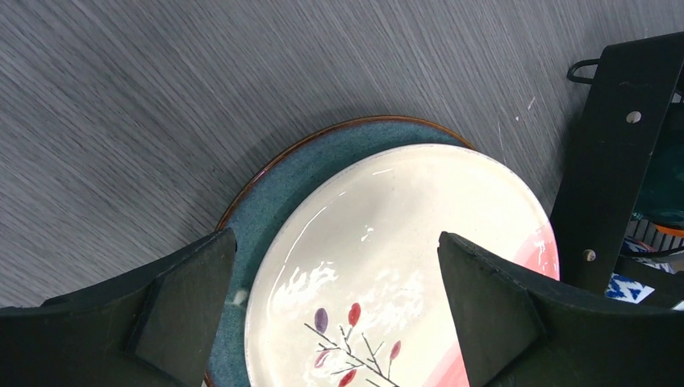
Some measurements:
Is the dark teal plate near (360,137) within 3.2 cm of the gripper's line of approach? Write 1 for yes and 0 for no.
=> 1
How far off are the gripper fingertips from the cream-rimmed plate near (350,324)?
=> Around 7.7 cm to the cream-rimmed plate near (350,324).
From the tips of the fingers, how far forward along the approach axis is the dark teal plate near (360,137)?
=> About 6.0 cm, forward only.
